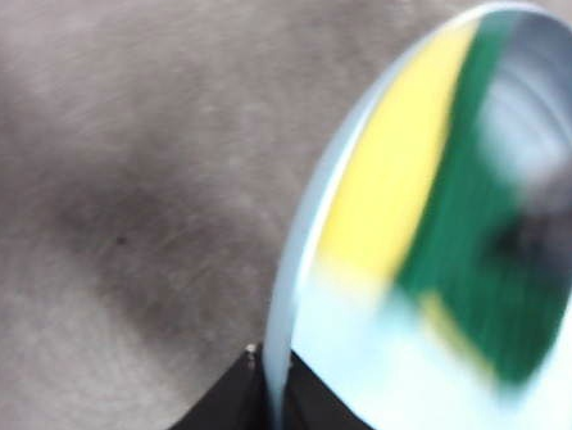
<question>What's the z-distance of the sponge at (x=466, y=248) from the camera (cm)? Reply in plain English.</question>
<answer>About 18.4cm.</answer>
<question>Please tell me the depth of pixel (x=339, y=67) as seen from the camera. [cm] Reply in plain English.</question>
<answer>The depth is 35.0cm.</answer>
<question>How far into the scene is pixel (x=566, y=311), counting from the camera (cm)? Reply in plain English.</question>
<answer>Pixel (x=566, y=311) sits about 21.4cm away.</answer>
<question>Is the gap between the camera and pixel (x=357, y=324) smaller than 38cm?</question>
<answer>Yes.</answer>
<question>Check if pixel (x=286, y=102) is closer to camera than pixel (x=319, y=393).</question>
<answer>No.</answer>
<question>Report the point-to-point distance between the sponge at (x=466, y=248) and pixel (x=48, y=12). [cm] Reply in plain English.</question>
<answer>22.9cm or so.</answer>
<question>Measure pixel (x=286, y=102) to pixel (x=114, y=19), straight line. [cm] Reply in plain English.</question>
<answer>Just about 9.9cm.</answer>
<question>Depth to pixel (x=48, y=12), please. [cm] Reply in plain English.</question>
<answer>28.8cm from the camera.</answer>
